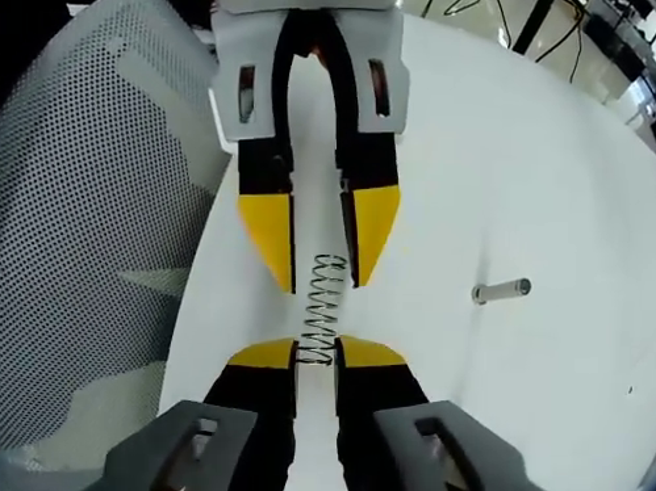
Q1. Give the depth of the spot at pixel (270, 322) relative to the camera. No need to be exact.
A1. It's roughly 193 millimetres from the lens.

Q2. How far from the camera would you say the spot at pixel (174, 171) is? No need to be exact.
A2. I'd say 199 millimetres.

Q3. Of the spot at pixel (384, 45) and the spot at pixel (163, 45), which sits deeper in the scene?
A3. The spot at pixel (163, 45), I'd say.

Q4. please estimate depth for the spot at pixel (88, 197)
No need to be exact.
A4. The spot at pixel (88, 197) sits about 133 millimetres away.

